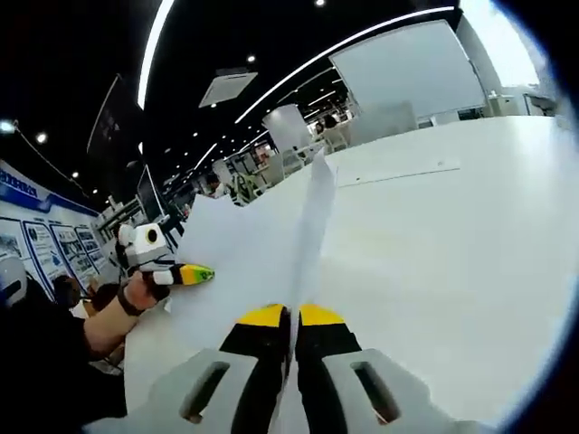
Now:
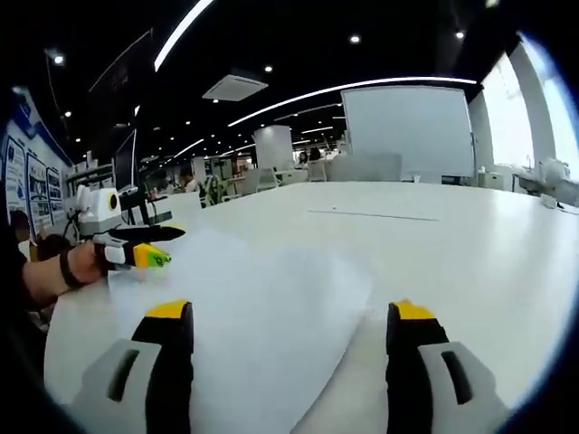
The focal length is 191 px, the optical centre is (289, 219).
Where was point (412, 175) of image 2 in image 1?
[428, 118]
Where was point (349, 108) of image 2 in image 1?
[342, 70]
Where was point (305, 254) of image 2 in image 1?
[335, 239]
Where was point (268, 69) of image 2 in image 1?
[251, 59]
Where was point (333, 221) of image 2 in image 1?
[357, 194]
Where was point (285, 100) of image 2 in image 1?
[280, 81]
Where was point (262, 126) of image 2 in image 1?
[268, 111]
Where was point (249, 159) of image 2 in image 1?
[267, 146]
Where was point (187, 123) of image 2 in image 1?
[195, 135]
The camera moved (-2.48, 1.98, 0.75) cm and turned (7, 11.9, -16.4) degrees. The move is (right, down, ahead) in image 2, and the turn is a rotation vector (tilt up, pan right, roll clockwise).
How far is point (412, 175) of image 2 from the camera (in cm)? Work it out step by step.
In image 1: (428, 118)
Lens distortion: too large to triangulate
Depth ≈ 100.3 cm
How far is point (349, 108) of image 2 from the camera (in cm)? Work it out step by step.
In image 1: (342, 70)
Lens distortion: too large to triangulate
Depth ≈ 104.7 cm
